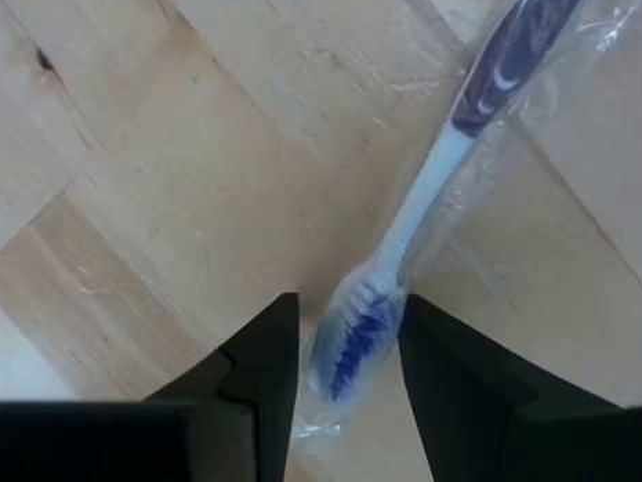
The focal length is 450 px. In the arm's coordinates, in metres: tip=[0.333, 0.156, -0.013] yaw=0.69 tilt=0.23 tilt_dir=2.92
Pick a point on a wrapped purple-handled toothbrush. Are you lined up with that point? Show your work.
Wrapped purple-handled toothbrush: at (417, 220)
Where the gripper would land: (349, 311)
Gap right in the picture ≈ 0.015 m
Gap up in the picture ≈ 0.023 m
Picture right, in the arm's axes = (cos(yaw), sin(yaw)) = (cos(0.69), sin(0.69)) = (0.771, 0.637)
Picture up, in the arm's axes = (-sin(yaw), cos(yaw)) = (-0.637, 0.771)
Move = gap right · picture right + gap up · picture up = 0.015 · (0.771, 0.637) + 0.023 · (-0.637, 0.771) = (-0.003, 0.027) m
Target = tip + move = (0.333, 0.156) + (-0.003, 0.027) = (0.330, 0.183) m
Length of the move = √((-0.003)² + 0.027²) = 0.027 m
Lined up (within 0.02 m)? 0.027 ≥ 0.02, so no
